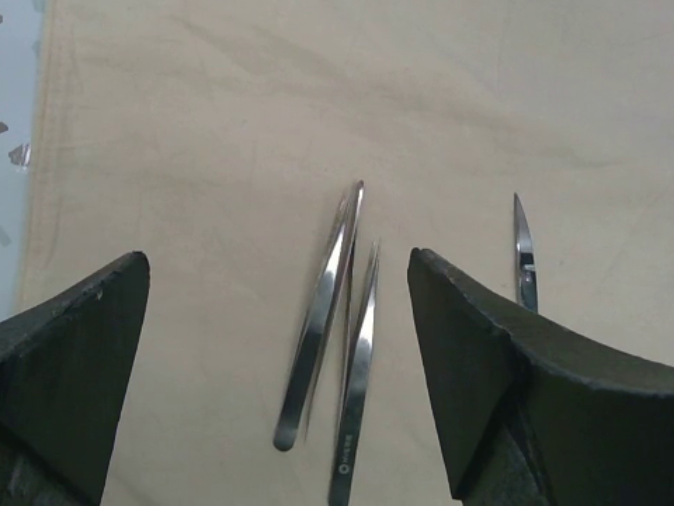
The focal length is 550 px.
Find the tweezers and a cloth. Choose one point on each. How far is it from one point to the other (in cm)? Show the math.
Tweezers: at (339, 252), depth ≈ 28.0 cm
Cloth: at (292, 14), depth ≈ 30.3 cm
Difference in the image plane ≈ 13.0 cm
Depth difference = 30.3 - 28.0 = 2.3 cm
Straight-line distance = √(difference in the image plane² + depth difference²) = √(13.0² + 2.3²) = 13.2 cm
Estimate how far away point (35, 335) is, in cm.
8.9
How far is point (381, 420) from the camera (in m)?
0.27
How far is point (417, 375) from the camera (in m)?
0.28
